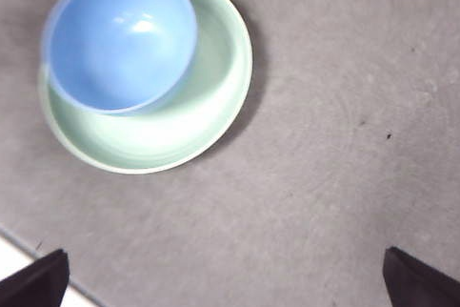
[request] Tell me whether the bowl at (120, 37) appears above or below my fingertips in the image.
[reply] Above.
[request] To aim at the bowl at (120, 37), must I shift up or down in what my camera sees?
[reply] Up.
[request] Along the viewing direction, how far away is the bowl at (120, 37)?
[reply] About 16.4 inches.
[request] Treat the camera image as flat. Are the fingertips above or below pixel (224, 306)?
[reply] Above.
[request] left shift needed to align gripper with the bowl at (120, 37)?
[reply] Yes.
